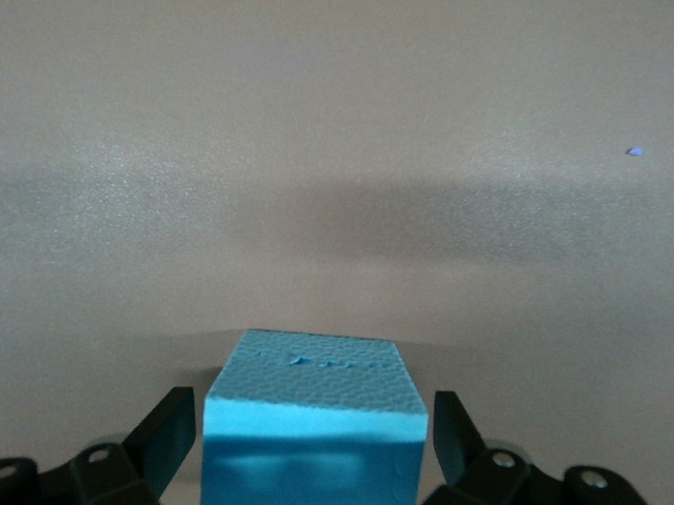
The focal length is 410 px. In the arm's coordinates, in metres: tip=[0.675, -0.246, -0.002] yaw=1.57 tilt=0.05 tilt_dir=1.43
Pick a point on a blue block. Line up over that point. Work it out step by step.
Blue block: at (317, 418)
Going straight down, the gripper lands at: (314, 406)
Gap right in the image ≈ 0.003 m
Gap up in the image ≈ 0.026 m (measured in the arm's xy plane; from this camera angle, the point appears below the landing spot)
Image right, in the arm's axes = (cos(yaw), sin(yaw)) = (cos(1.57), sin(1.57)) = (0.001, 1.000)
Image up, in the arm's axes = (-sin(yaw), cos(yaw)) = (-1.000, 0.001)
Move = gap right * image right + gap up * image up = 0.003 * (0.001, 1.000) + 0.026 * (-1.000, 0.001) = (-0.026, 0.003) m
New position = tip + move = (0.675, -0.246) + (-0.026, 0.003) = (0.649, -0.243) m
Length of the move = sqrt((-0.026)^2 + 0.003^2) = 0.026 m
Lined up before moving (within 0.02 m)? 0.026 >= 0.02, so no
